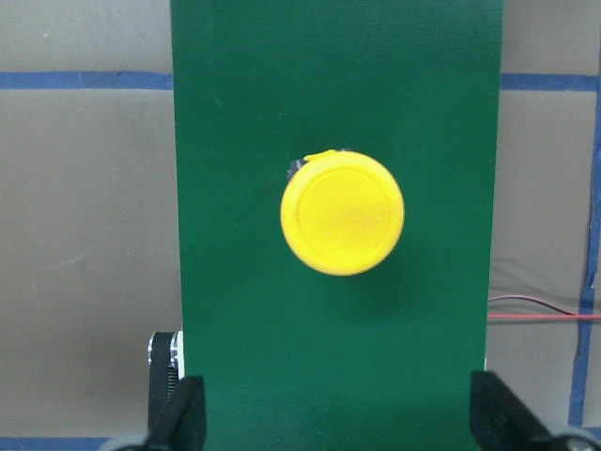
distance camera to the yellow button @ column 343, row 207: 0.156 m.
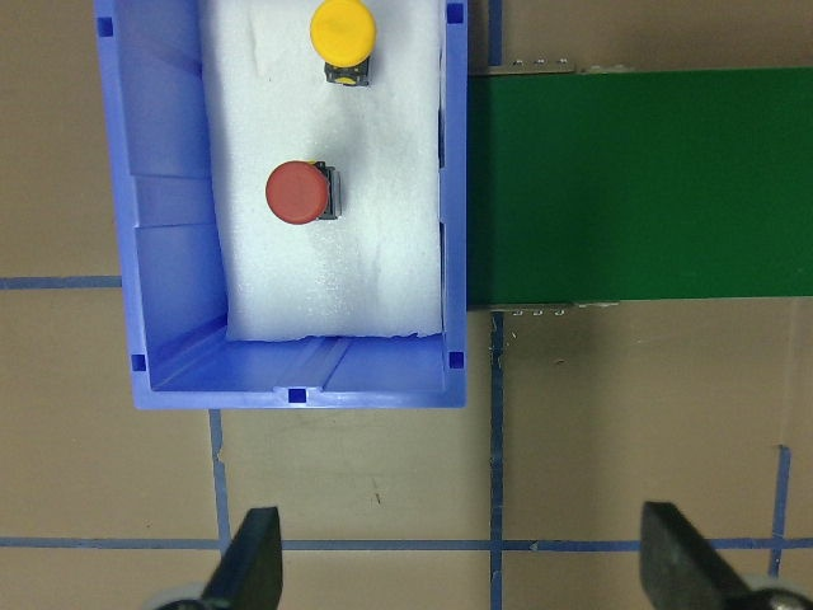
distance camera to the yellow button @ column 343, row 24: 0.342 m.
